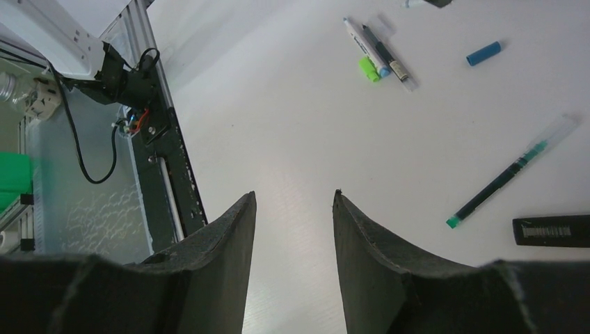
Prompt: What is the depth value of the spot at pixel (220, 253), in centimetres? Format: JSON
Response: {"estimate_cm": 7.9}

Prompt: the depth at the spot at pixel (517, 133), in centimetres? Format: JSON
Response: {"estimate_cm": 29.1}

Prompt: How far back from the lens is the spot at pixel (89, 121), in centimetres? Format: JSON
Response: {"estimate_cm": 69.7}

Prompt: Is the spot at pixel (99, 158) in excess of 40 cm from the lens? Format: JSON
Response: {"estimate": true}

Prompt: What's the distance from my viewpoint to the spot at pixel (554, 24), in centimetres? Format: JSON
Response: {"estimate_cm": 29.6}

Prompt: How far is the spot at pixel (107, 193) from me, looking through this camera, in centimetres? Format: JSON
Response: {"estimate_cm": 59.9}

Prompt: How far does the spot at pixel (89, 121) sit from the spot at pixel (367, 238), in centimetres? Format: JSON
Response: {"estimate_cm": 80.2}

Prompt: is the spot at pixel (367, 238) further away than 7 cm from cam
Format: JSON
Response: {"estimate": true}

